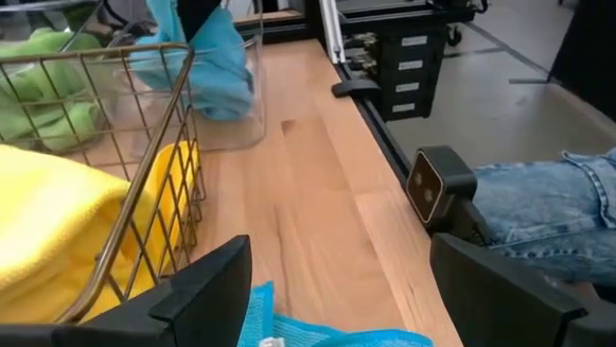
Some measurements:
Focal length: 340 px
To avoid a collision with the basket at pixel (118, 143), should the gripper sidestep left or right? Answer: Right.
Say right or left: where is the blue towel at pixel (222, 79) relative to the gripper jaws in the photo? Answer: Left.
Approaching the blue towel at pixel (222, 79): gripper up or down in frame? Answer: Up.
